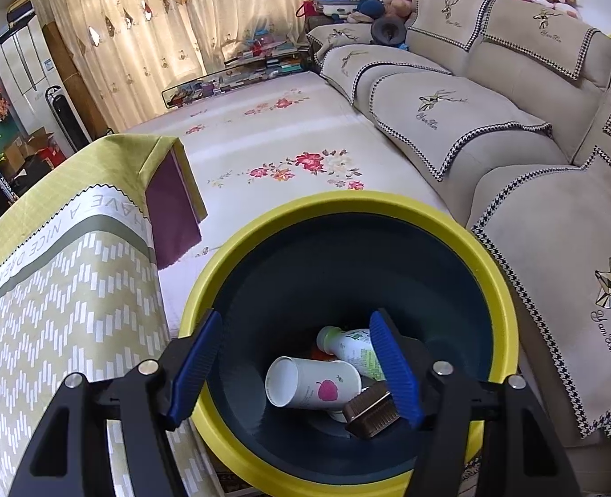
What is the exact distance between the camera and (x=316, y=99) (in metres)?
1.491

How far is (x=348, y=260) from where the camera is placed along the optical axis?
255mm

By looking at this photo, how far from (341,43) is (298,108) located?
57.8cm

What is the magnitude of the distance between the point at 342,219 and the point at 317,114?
1326 millimetres

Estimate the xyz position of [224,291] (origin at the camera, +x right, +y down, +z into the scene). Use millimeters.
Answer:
(-63, 34, 207)

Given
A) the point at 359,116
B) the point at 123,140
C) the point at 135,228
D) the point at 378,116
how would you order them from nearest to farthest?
the point at 135,228, the point at 123,140, the point at 378,116, the point at 359,116

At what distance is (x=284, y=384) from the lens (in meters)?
0.244

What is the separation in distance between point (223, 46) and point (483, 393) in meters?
2.864

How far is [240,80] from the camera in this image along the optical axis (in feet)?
6.227

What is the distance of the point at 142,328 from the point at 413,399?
18.0 centimetres

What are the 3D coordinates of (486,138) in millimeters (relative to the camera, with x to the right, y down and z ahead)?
(510, -303, 597)

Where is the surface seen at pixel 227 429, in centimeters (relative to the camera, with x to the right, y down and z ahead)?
(-4.7, 11.2, 13.6)

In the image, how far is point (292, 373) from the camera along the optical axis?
24.5 centimetres

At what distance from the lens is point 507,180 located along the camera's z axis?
0.522 meters

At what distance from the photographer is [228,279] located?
0.686 ft

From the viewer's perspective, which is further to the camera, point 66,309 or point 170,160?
point 170,160

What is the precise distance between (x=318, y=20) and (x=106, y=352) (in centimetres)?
221.9

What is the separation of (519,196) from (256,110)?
150.1 centimetres

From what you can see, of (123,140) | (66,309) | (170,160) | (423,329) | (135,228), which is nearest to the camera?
(66,309)

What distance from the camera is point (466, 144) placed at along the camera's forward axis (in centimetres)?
62.6

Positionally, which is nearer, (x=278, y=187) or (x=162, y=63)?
(x=278, y=187)

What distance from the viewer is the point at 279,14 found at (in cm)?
181.6

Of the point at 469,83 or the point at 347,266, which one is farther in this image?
the point at 469,83
